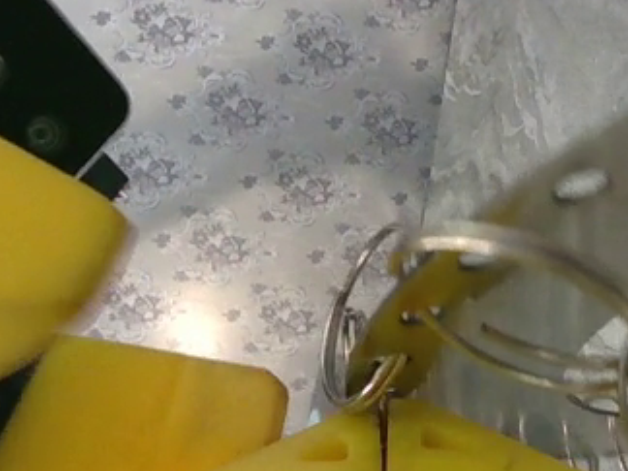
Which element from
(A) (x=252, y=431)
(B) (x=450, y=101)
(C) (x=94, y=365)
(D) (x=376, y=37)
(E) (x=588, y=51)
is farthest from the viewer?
(D) (x=376, y=37)

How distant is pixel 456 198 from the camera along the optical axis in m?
0.526

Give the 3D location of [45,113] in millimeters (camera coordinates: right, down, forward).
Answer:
(-59, -27, 169)

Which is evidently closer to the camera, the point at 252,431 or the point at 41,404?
the point at 252,431

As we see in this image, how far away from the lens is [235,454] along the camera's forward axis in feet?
0.326

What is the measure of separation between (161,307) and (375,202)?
0.654 feet

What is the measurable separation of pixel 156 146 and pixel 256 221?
0.338ft

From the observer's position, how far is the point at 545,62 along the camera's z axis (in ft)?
1.262

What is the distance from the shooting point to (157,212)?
635mm

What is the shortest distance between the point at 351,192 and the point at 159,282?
0.176 meters

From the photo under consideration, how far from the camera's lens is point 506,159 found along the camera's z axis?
433 mm

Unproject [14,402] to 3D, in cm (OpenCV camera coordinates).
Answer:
(-4.8, 2.7, 13.0)

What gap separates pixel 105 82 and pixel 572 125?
0.241m

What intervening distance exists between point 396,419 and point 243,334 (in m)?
0.586

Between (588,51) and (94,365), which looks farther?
(588,51)

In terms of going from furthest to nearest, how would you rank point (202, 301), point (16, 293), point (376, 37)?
point (202, 301) → point (376, 37) → point (16, 293)

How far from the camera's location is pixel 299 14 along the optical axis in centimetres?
60.6

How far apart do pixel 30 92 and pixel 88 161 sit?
0.022 metres

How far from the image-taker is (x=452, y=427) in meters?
0.085

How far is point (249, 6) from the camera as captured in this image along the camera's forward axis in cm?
60.1

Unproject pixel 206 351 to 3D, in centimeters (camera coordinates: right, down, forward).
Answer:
(-9.0, 9.8, 66.8)

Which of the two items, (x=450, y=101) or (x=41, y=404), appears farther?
(x=450, y=101)

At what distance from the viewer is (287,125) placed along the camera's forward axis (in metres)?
0.627
